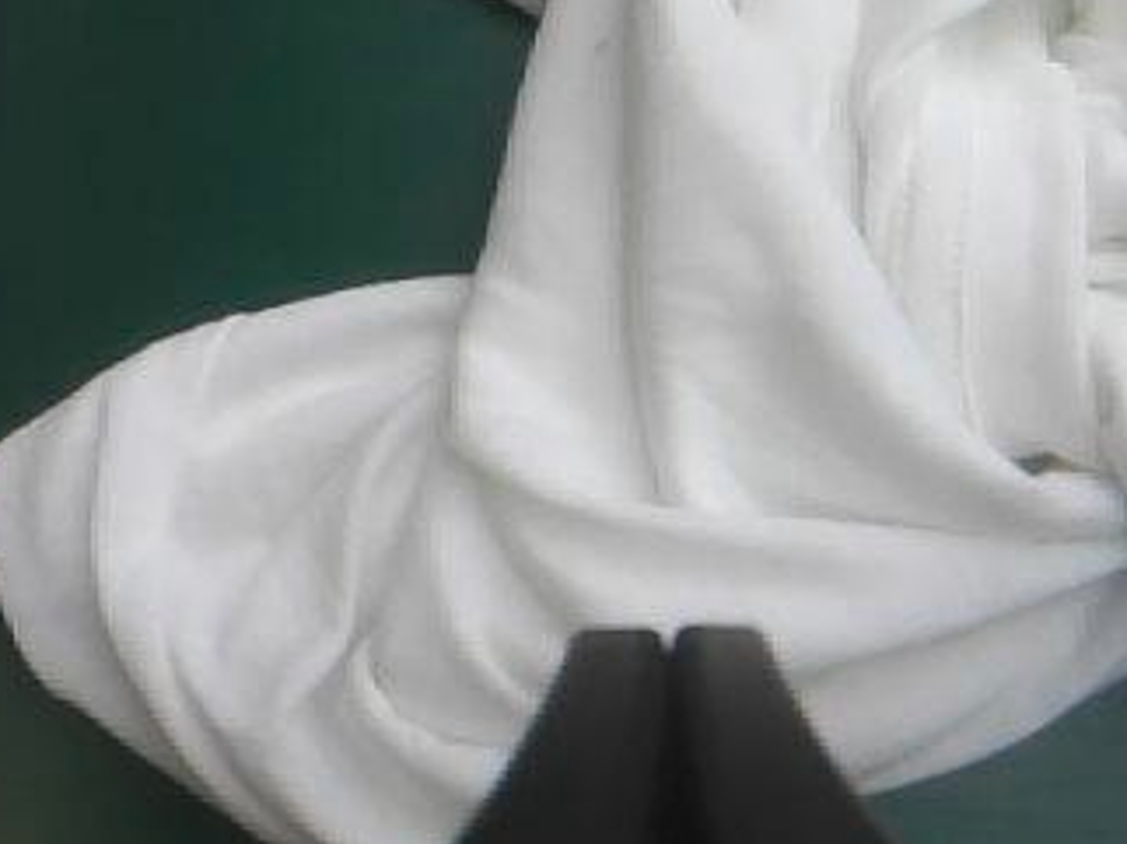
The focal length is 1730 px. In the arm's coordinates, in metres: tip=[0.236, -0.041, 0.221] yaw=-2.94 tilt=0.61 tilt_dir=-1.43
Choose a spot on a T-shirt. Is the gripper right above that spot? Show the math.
T-shirt: at (960, 239)
Where the gripper would land: (637, 742)
Error right in the image ≈ 0.045 m
Error up in the image ≈ 0.066 m
Image right, in the arm's axes = (cos(yaw), sin(yaw)) = (cos(-2.94), sin(-2.94)) = (-0.980, -0.200)
Image up, in the arm's axes = (-sin(yaw), cos(yaw)) = (0.200, -0.980)
Move = error right · image right + error up · image up = 0.045 · (-0.980, -0.200) + 0.066 · (0.200, -0.980) = (-0.031, -0.074) m
New position = tip + move = (0.236, -0.041) + (-0.031, -0.074) = (0.205, -0.115) m
Distance to move = √((-0.031)² + (-0.074)²) = 0.080 m
Lined up (within 0.02 m)? 0.080 ≥ 0.02, so no
